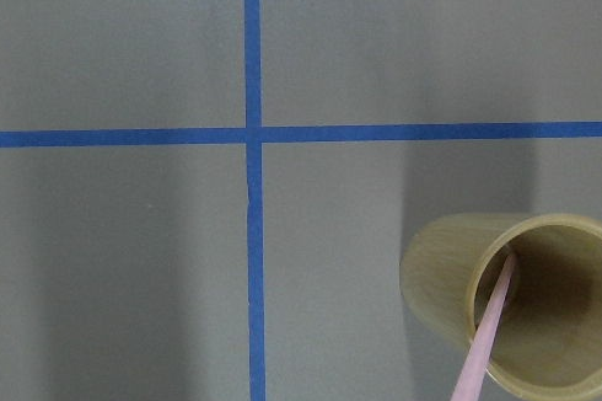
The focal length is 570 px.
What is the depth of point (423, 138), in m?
0.367
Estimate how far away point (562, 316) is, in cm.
30.1
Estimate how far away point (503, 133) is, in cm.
36.9
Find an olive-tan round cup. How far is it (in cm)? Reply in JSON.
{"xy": [574, 330], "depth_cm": 28.5}
